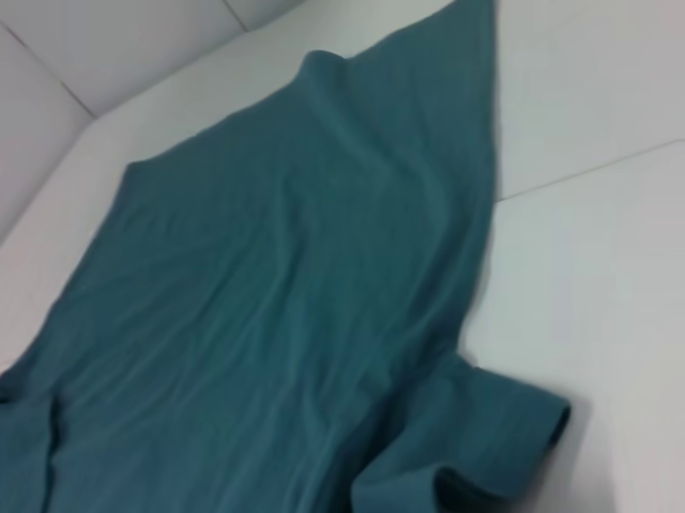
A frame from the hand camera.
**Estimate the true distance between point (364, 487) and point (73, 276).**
Around 53.9 cm.

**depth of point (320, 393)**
38.4 cm or so.

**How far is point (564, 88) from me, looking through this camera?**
That's 45.5 cm.

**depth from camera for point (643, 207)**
I'd estimate 34.3 cm.

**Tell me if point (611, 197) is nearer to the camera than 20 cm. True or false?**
False.

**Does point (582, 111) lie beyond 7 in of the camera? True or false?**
True.

